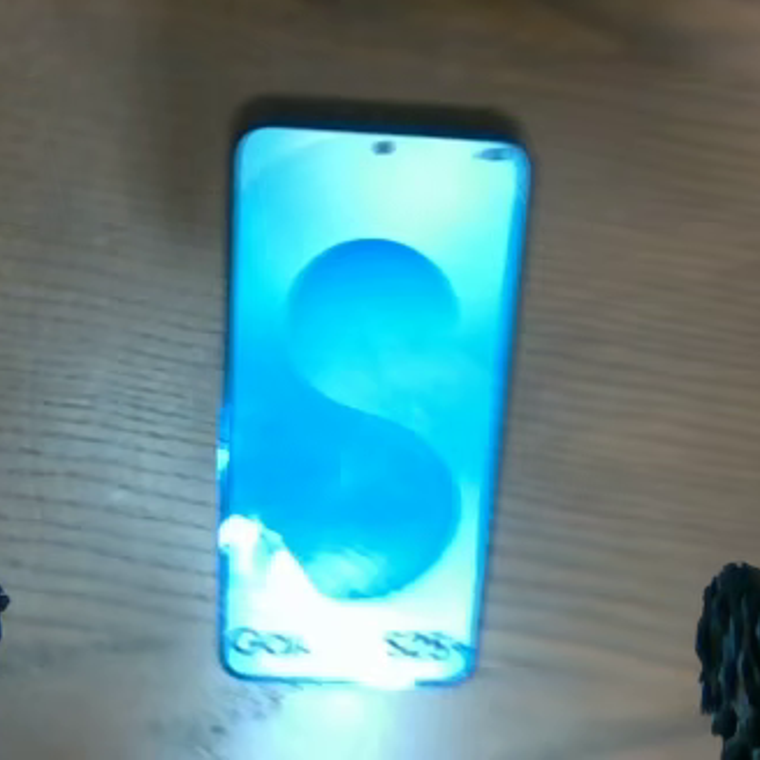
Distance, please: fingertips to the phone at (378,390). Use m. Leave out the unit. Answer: 0.106
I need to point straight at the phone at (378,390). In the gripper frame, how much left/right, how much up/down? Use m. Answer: 0.009 to the right / 0.026 down
